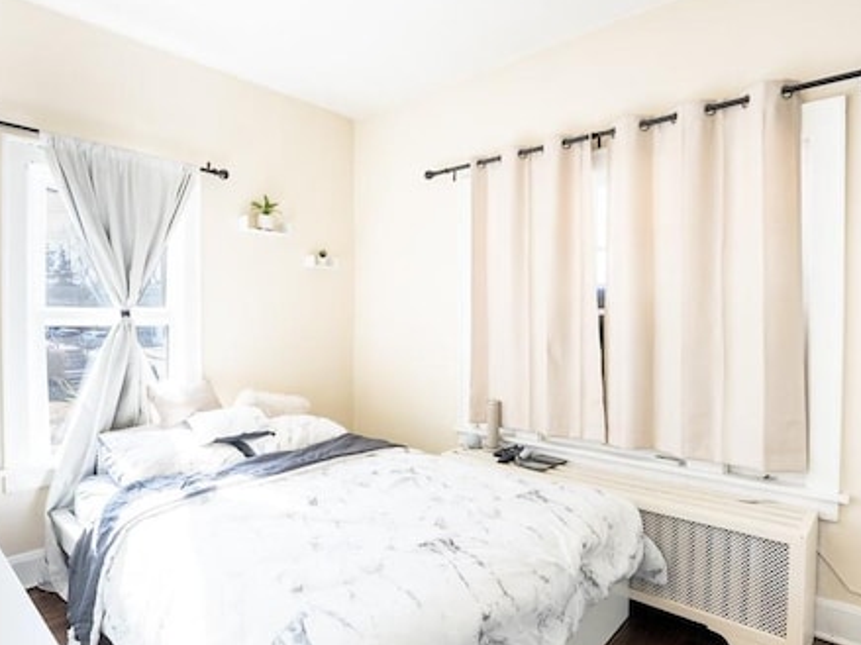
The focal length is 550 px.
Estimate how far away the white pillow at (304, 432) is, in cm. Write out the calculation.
Edge pixels: (272, 440), (345, 428)
Physical span ≈ 37.7 cm
Apparent span = √((345 - 272)² + (440 - 428)²) = 74 px
Depth = focal length · physical span / apparent span = 550 · 37.7 / 74 = 280.2 cm
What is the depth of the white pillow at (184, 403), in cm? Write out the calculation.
Edge pixels: (151, 403), (219, 403)
Physical span ≈ 34.4 cm
Apparent span = 219 - 151 = 68 px
Depth = focal length · physical span / apparent span = 550 · 34.4 / 68 = 278.2 cm
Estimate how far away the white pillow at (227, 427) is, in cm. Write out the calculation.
Edge pixels: (190, 432), (265, 414)
Physical span ≈ 36.4 cm
Apparent span = √((265 - 190)² + (432 - 414)²) = 77 px
Depth = focal length · physical span / apparent span = 550 · 36.4 / 77 = 260.0 cm
